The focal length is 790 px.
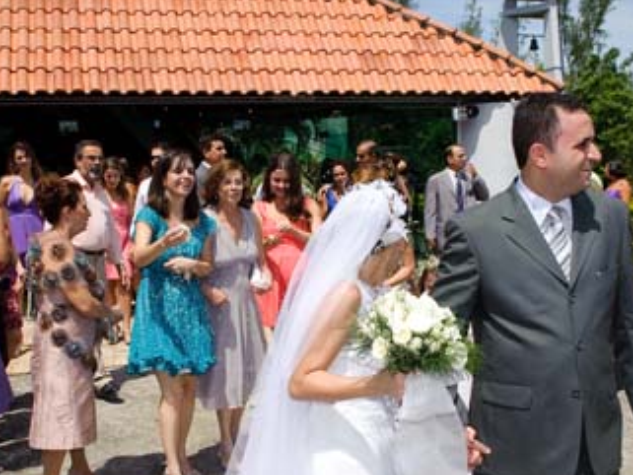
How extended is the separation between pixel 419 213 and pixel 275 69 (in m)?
4.15

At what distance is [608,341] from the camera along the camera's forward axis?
301 cm

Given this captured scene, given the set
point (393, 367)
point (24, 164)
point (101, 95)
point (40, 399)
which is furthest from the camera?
point (101, 95)

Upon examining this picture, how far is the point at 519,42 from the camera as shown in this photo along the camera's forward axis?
20760 mm

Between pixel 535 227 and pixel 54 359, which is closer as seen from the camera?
pixel 535 227

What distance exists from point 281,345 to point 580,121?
1.49 m

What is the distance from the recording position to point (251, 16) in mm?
13953

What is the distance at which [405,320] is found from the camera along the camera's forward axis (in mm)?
2750

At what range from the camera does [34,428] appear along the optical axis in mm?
4885

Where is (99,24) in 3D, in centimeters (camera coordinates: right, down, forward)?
(-350, -342, 1313)

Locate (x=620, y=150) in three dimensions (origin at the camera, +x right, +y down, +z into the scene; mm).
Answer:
(10697, -3025, 27748)

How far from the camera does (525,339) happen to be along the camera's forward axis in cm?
290

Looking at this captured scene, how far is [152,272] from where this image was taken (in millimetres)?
5282

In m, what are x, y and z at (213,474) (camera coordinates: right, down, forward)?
(-0.75, 1.73, 5.66)

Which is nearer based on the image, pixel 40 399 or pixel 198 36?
pixel 40 399

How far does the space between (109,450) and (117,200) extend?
151 inches

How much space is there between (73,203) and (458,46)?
35.0ft

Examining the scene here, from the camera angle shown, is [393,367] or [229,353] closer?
[393,367]

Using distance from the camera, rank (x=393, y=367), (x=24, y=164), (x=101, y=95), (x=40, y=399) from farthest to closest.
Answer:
(x=101, y=95) → (x=24, y=164) → (x=40, y=399) → (x=393, y=367)

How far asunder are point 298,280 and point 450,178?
7.79 meters

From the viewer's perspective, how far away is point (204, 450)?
6.18 meters

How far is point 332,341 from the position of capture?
294cm

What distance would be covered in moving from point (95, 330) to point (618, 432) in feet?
11.3
